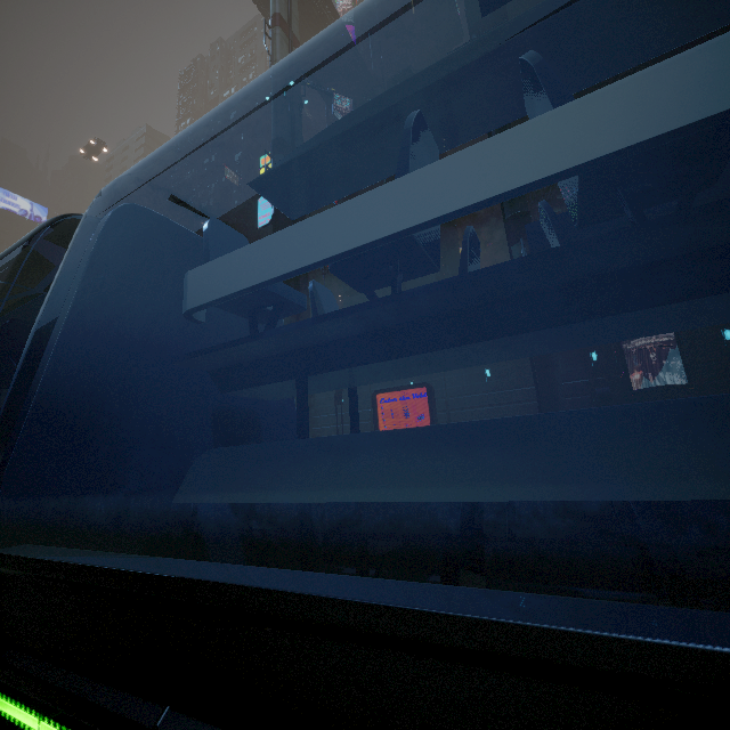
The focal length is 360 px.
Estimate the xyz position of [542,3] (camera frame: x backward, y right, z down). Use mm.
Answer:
(-2211, 1074, -2187)

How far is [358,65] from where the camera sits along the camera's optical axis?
124 feet

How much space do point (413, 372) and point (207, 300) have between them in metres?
1.44

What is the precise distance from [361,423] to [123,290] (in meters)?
26.1

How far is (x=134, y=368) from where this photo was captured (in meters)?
2.86

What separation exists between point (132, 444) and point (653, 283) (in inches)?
133

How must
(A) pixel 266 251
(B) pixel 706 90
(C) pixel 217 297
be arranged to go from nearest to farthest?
(B) pixel 706 90 → (A) pixel 266 251 → (C) pixel 217 297

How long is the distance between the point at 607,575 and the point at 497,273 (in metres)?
2.63

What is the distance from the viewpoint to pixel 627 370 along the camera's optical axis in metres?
20.4

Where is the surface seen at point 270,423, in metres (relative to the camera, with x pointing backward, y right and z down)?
(-4.08, -1.05, 0.66)

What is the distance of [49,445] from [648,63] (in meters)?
48.3

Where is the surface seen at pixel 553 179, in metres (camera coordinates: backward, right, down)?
(-1.19, 0.62, -0.61)

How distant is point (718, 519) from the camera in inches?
99.3

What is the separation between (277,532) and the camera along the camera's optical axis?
3885 millimetres

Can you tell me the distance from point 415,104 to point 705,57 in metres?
1.96

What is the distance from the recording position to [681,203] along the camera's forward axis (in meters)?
1.40

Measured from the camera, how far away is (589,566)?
9.24ft

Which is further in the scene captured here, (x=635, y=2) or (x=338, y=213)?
(x=635, y=2)

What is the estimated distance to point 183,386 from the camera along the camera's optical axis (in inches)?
126

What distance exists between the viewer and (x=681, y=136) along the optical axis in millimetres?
1056

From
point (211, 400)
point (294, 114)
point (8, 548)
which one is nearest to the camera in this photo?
point (8, 548)

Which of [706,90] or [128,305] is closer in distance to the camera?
[706,90]

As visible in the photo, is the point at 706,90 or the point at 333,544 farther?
the point at 333,544
